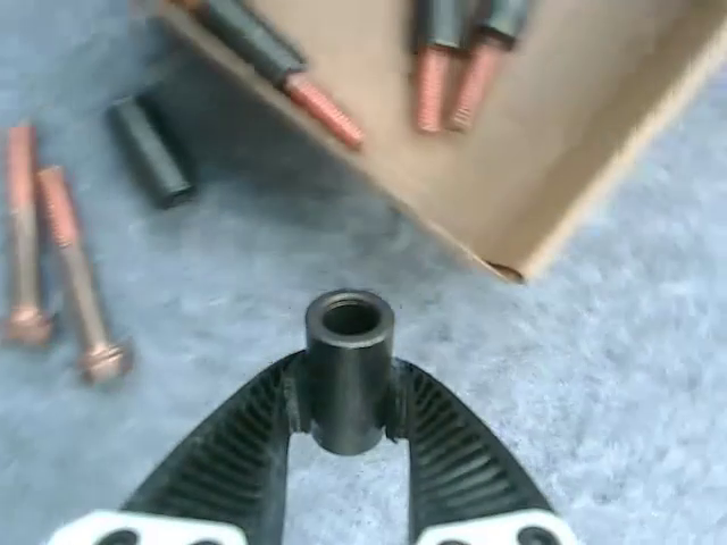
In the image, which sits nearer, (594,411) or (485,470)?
(485,470)

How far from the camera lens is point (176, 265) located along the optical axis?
185 millimetres

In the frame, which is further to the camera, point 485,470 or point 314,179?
point 314,179

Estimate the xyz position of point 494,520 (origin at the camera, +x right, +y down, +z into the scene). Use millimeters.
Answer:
(17, 36, 75)

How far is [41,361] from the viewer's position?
185 millimetres

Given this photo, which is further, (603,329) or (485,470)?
(603,329)

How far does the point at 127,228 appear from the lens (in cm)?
18.3

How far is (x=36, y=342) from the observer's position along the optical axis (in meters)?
0.17

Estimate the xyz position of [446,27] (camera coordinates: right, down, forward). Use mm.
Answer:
(23, -79, 166)

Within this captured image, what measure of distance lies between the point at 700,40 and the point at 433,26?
78mm

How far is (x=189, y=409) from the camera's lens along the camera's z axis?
189 millimetres

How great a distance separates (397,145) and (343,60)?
35 millimetres

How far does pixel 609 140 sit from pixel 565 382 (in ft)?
0.30

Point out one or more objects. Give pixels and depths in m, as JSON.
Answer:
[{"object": "black sleeve", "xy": [349, 342], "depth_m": 0.102}]

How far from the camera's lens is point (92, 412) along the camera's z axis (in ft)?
0.61

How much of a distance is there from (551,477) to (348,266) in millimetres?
112

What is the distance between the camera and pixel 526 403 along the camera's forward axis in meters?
0.20

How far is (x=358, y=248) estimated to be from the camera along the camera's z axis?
0.19 m
